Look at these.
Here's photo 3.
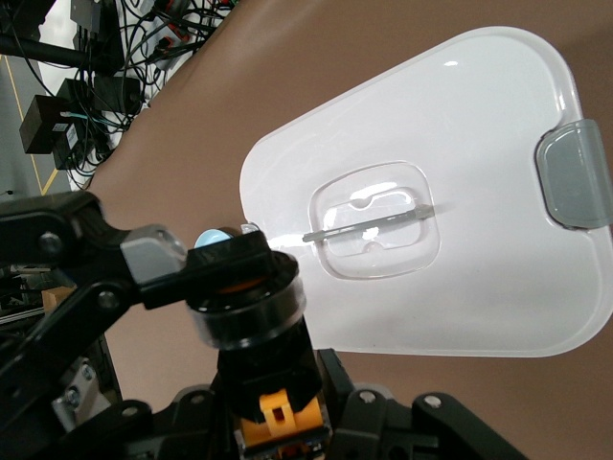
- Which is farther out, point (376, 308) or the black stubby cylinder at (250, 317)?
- point (376, 308)
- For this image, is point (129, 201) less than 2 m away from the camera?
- yep
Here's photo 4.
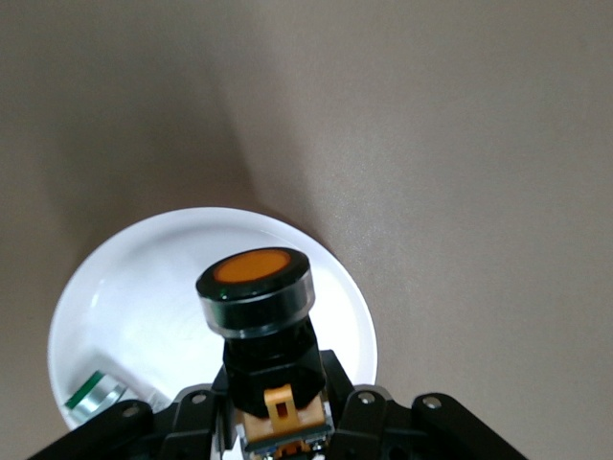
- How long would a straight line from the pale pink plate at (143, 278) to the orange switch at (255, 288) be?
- roughly 0.129 m
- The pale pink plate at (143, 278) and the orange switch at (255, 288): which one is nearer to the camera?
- the orange switch
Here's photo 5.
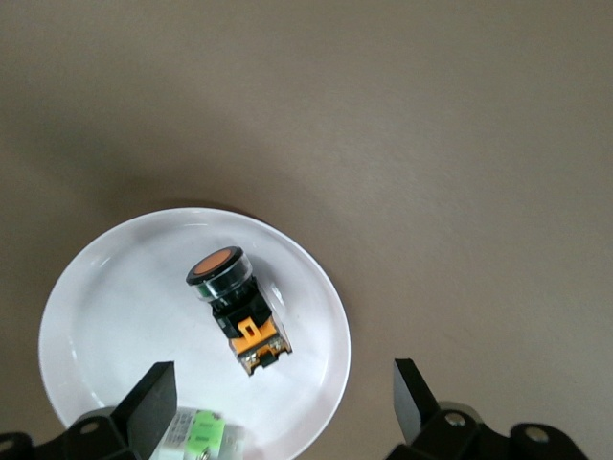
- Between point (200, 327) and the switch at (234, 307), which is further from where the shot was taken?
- point (200, 327)
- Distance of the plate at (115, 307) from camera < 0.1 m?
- nope
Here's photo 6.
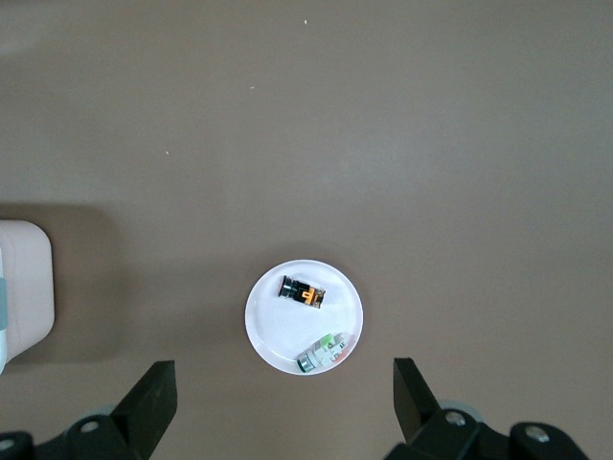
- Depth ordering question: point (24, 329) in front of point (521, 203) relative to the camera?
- yep
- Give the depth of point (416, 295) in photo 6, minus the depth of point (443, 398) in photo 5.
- 0.327 m
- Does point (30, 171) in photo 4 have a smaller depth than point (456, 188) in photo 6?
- yep
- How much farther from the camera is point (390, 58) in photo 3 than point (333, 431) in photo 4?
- 0.364 m
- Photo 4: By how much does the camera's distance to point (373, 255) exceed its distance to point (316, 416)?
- roughly 0.103 m
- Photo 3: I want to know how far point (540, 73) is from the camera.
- roughly 0.238 m
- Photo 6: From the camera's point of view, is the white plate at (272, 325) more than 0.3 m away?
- yep
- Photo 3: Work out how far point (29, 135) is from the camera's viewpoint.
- roughly 1.093 m
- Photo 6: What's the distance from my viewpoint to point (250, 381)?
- roughly 0.601 m
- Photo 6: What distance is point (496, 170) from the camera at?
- roughly 0.575 m
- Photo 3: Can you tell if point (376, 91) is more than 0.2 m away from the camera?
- yep
